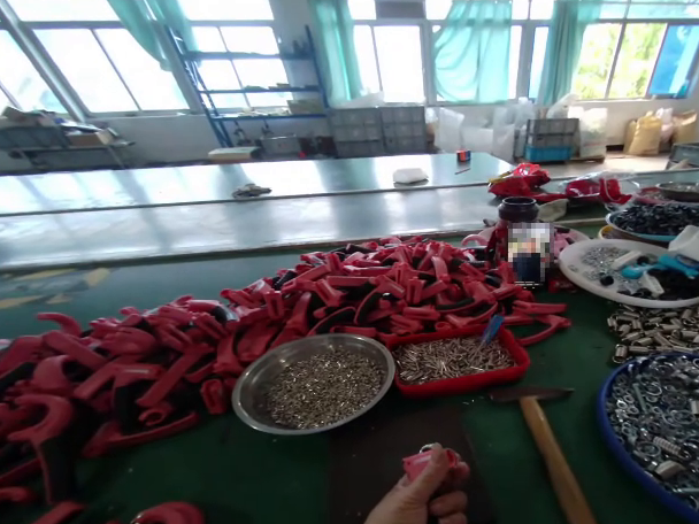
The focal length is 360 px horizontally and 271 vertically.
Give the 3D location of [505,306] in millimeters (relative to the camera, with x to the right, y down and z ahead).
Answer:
(262, 97, 563)

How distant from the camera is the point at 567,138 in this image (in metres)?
4.83

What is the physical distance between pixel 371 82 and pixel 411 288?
5492mm

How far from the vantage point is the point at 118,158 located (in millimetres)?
5987

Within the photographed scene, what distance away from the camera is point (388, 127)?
525.9 centimetres

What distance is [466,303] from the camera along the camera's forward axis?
0.55 meters

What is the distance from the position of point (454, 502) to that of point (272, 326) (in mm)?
406

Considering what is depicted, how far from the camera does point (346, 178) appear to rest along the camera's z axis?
20.614 ft

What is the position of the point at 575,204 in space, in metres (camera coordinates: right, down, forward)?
(0.711, -0.254, 1.043)

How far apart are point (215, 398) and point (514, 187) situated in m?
1.20

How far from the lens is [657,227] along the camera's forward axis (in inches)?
25.41

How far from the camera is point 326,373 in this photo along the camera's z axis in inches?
19.22

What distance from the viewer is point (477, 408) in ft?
1.27

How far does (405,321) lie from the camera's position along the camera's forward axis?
0.52 meters

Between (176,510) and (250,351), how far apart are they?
0.23 meters

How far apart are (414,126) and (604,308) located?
17.759 ft

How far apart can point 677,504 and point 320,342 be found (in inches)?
17.51

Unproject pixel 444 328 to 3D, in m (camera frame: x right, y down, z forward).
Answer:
(0.136, 0.129, 0.499)
